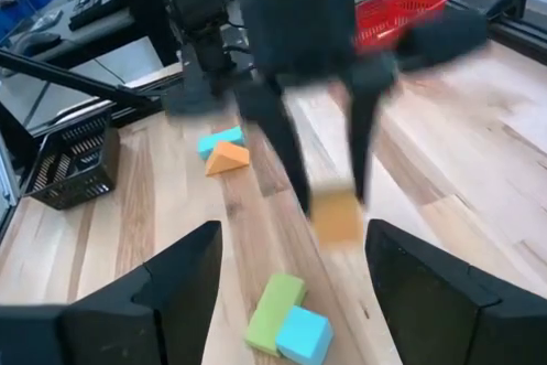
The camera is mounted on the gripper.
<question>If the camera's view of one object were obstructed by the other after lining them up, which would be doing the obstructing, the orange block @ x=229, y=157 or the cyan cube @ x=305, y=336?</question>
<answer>The cyan cube.</answer>
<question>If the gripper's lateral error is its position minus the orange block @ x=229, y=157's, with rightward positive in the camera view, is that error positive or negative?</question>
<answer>Positive.</answer>
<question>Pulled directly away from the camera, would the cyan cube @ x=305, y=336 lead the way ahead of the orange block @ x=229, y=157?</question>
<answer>No.</answer>
